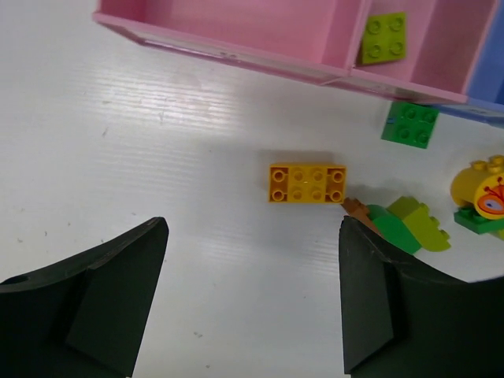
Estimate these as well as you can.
<question>Ranking the objects by how close they appear to the image's bottom edge, closest first, does the green brick seen at x=466, y=216 rank above the green lego seen at x=410, y=125? Return JSON.</question>
<answer>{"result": "yes"}</answer>
<question>Does the left side of the frame lie nearer to the green lego seen at x=410, y=125 than the right side does? Return JSON.</question>
<answer>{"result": "no"}</answer>
<question>If you were aiming the camera, would you swing it left or right to put the green lego seen at x=410, y=125 dead centre? Return JSON.</question>
<answer>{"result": "right"}</answer>
